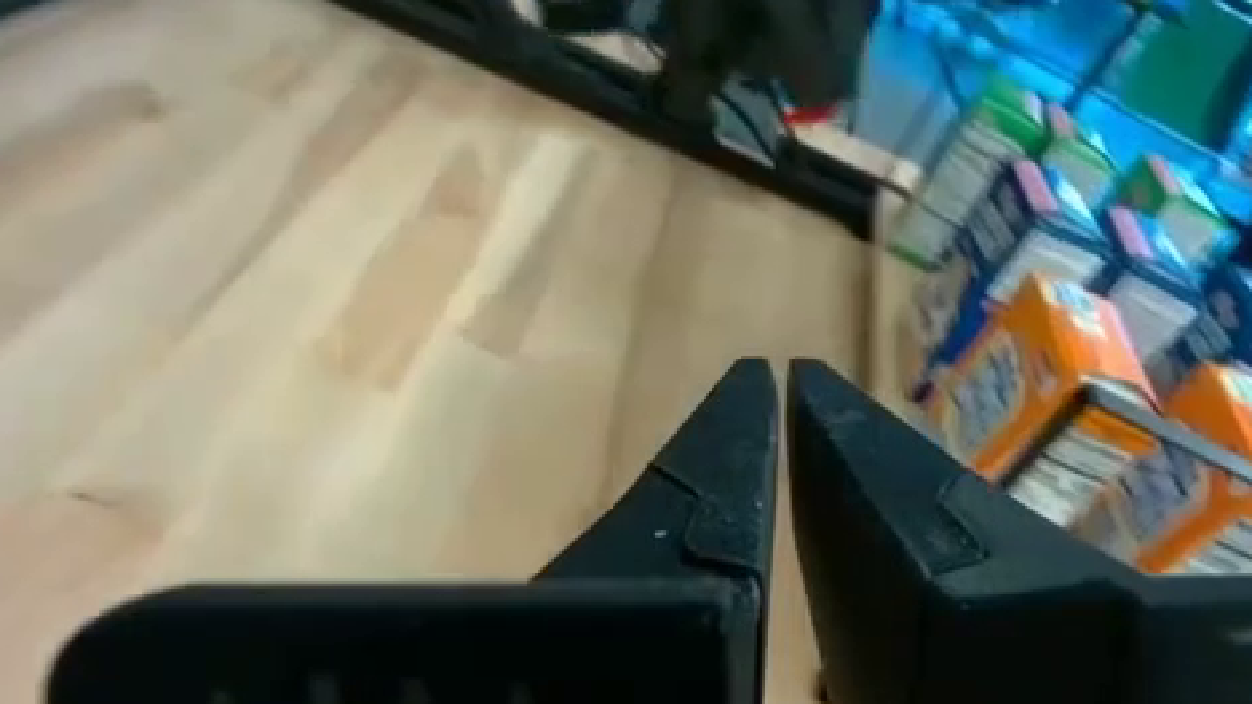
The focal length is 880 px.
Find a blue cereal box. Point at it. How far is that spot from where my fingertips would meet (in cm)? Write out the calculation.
Where the fingertips would meet: pixel (799, 406), depth ~ 10.9 cm
Blue cereal box: pixel (1151, 285), depth ~ 40.7 cm
Ahead = object depth - fingertip depth = 40.7 - 10.9 = 29.8 cm
Right of the fingertips ~ 19.4 cm
Down from the fingertips ~ -0.5 cm
Total distance = sqrt(ahead**2 + right**2 + down**2) = sqrt(29.8**2 + 19.4**2 + (-0.5)**2) = 35.6 cm
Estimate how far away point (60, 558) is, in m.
0.274
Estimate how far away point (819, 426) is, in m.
0.086
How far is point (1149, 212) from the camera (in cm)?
54.7
